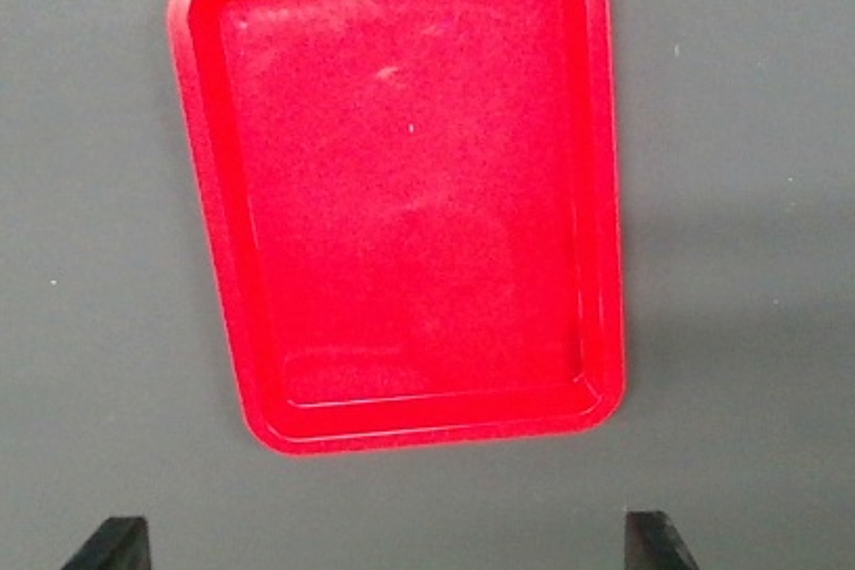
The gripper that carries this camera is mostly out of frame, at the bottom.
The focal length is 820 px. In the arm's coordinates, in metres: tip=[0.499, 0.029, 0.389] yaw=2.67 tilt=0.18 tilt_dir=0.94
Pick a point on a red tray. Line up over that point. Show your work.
Red tray: at (401, 99)
Spot straight below the gripper: (442, 198)
Offset right in the image ≈ -0.025 m
Offset up in the image ≈ 0.067 m
Image right, in the arm's axes = (cos(yaw), sin(yaw)) = (cos(2.67), sin(2.67)) = (-0.891, 0.454)
Image up, in the arm's axes = (-sin(yaw), cos(yaw)) = (-0.454, -0.891)
Move = offset right × image right + offset up × image up = -0.025 × (-0.891, 0.454) + 0.067 × (-0.454, -0.891) = (-0.008, -0.071) m
New position = tip + move = (0.499, 0.029) + (-0.008, -0.071) = (0.491, -0.042) m
Distance to move = √((-0.008)² + (-0.071)²) = 0.071 m
Already lined up (within 0.02 m)? 0.071 ≥ 0.02, so no
